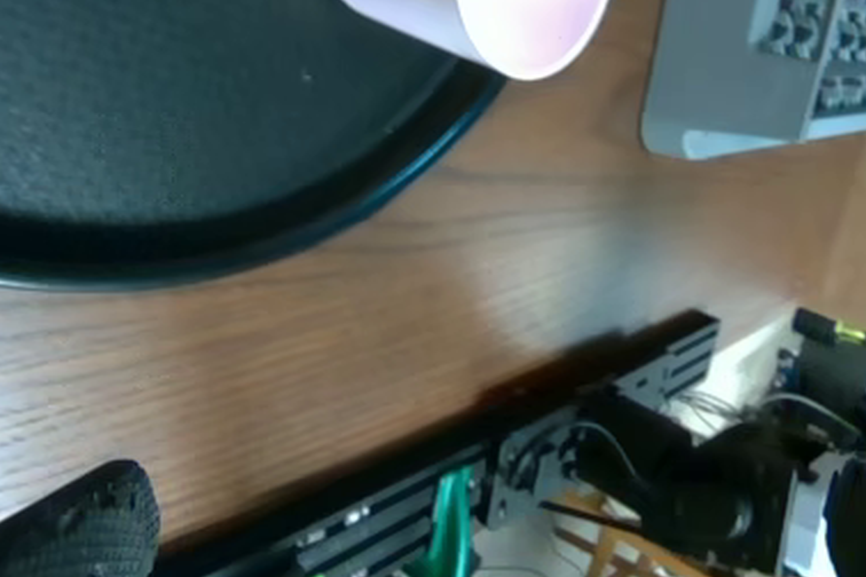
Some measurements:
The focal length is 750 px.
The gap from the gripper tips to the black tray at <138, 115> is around 19.2 cm.
